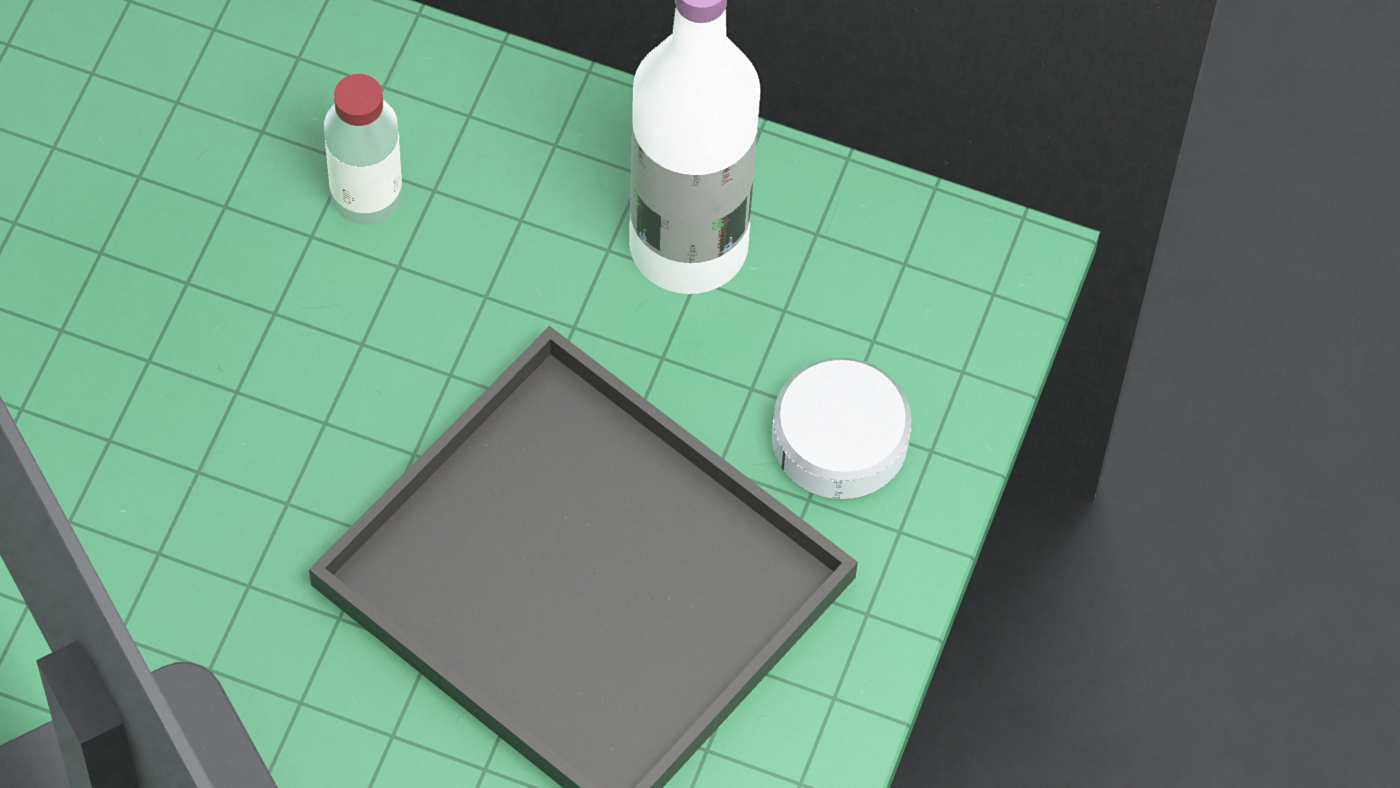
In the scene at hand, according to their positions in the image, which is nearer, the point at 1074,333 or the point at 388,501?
the point at 388,501

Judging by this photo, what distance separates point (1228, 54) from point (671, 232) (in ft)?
4.402

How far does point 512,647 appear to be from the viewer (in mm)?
2624

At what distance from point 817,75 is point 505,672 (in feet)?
2.599

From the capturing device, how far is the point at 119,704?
2.287 m

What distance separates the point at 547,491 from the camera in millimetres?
2672

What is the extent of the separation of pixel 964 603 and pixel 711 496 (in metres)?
1.006

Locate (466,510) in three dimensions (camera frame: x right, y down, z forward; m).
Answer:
(-0.144, 0.072, 2.665)

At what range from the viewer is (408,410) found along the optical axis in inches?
106.26

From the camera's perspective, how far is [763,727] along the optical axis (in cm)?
260.7

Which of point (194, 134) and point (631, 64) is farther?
point (631, 64)

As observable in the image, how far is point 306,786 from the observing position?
8.472 ft

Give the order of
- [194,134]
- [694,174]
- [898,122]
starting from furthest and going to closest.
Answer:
[898,122] → [194,134] → [694,174]

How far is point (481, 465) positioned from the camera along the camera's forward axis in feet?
8.791

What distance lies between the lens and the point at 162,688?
2598 mm

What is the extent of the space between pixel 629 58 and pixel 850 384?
0.728m

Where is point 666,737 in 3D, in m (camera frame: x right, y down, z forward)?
(-0.020, 0.206, 2.599)
